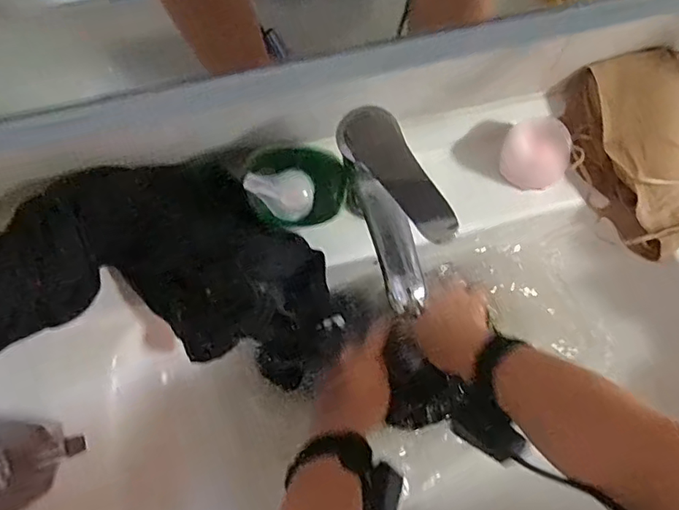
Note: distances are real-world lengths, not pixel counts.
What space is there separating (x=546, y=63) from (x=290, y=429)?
1.523 ft

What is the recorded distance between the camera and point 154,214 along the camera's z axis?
0.47m

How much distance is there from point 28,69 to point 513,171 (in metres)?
0.57

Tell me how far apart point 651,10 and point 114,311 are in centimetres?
62.9

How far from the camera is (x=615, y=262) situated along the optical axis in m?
0.54

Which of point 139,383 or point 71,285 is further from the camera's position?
point 139,383

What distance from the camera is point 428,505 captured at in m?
0.48

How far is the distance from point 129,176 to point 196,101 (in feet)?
0.31

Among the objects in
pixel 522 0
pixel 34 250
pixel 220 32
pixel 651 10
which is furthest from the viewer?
pixel 522 0

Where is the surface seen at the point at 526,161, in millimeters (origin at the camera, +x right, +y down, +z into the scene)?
(181, -90, 487)

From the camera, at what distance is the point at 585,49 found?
479 mm

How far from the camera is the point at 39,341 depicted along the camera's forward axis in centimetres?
51.0

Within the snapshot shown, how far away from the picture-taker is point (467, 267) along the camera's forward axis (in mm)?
575

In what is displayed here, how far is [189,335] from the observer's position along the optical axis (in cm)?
48.2

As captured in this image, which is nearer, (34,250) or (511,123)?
(34,250)

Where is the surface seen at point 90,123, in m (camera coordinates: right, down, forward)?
(-0.239, -0.130, 0.531)

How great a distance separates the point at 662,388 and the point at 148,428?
19.94 inches

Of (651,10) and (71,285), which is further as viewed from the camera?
(651,10)

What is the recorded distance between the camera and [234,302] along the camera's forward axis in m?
0.49

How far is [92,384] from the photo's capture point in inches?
20.32

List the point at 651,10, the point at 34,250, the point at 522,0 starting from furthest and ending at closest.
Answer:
the point at 522,0 > the point at 651,10 > the point at 34,250

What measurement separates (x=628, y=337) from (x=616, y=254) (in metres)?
0.09

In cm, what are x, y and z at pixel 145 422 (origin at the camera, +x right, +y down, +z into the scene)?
(-17.9, 15.5, 53.2)
